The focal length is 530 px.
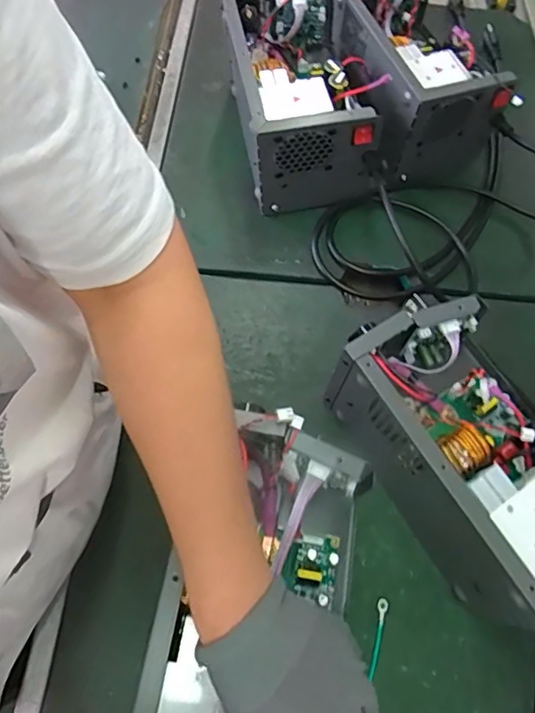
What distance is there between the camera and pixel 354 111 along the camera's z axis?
1.863 ft

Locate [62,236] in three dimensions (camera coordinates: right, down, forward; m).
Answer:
(-0.100, -0.059, 0.257)

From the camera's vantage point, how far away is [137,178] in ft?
0.884

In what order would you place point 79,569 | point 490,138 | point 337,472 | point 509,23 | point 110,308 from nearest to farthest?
point 110,308, point 337,472, point 79,569, point 490,138, point 509,23

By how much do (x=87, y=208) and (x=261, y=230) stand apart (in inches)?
18.00

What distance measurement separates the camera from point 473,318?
50.3 cm

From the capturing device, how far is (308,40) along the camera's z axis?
69.2cm

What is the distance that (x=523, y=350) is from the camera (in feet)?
2.224

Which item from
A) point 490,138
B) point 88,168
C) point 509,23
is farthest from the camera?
point 509,23

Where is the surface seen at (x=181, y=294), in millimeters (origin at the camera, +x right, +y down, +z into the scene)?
(-48, -36, 302)

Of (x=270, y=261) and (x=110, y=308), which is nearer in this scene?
(x=110, y=308)

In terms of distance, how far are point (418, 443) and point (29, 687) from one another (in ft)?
1.309

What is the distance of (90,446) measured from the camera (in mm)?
415

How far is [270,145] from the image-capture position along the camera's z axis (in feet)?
1.890

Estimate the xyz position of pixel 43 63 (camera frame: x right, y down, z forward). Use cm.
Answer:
(-9.4, -12.3, 21.3)

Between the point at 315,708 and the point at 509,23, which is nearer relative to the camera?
the point at 315,708

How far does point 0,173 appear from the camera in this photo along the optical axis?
0.224 metres

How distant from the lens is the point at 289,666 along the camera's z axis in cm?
32.6

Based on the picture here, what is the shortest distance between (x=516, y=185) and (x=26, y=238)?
28.98 inches

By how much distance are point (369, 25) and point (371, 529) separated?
60.2 centimetres

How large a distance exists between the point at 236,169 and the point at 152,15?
14.86 inches

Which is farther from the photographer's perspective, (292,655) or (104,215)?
(292,655)

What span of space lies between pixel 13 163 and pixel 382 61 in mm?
553
